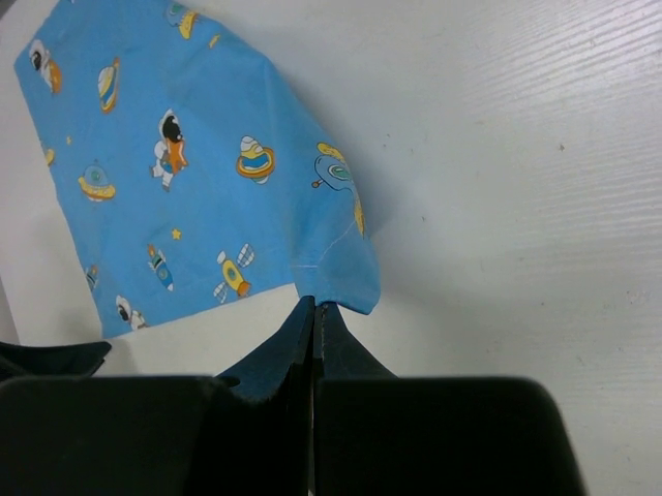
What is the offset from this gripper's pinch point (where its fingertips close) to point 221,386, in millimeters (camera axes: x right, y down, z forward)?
(-6, -6, -110)

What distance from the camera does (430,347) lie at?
27.8cm

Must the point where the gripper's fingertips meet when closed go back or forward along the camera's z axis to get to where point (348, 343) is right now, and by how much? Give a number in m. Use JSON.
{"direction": "back", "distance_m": 0.051}

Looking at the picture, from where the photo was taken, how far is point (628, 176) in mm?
202

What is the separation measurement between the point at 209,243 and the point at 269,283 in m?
0.07

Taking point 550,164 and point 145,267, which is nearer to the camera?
point 550,164

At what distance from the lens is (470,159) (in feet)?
0.79

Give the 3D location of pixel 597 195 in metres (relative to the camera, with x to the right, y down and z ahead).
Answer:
(0.138, -0.029, 0.211)

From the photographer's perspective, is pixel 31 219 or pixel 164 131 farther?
pixel 31 219

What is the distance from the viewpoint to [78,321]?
548mm

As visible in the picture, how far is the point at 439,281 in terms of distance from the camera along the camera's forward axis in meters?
0.27

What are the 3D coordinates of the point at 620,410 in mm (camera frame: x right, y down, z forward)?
(159, 89, 224)

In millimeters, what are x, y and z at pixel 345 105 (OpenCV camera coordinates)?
(9, -98, 276)

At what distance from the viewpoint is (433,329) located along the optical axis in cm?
27.4

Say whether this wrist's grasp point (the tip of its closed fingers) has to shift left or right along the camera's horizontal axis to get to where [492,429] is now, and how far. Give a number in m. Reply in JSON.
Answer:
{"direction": "right", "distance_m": 0.017}

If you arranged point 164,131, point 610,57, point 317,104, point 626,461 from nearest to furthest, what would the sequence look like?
point 610,57
point 626,461
point 317,104
point 164,131

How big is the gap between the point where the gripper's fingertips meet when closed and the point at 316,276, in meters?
0.02

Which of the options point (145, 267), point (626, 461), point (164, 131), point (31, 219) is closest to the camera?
point (626, 461)

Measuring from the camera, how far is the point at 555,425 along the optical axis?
0.103 feet

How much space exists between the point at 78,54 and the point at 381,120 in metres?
0.37

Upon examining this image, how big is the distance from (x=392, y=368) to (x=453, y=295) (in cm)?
7.5

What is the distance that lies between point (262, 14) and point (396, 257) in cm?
20.3

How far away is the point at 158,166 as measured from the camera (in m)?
0.39

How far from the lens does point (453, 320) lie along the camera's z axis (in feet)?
0.87

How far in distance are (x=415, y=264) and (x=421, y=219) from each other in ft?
0.10

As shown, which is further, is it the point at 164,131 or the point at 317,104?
the point at 164,131

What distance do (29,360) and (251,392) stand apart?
0.45 meters
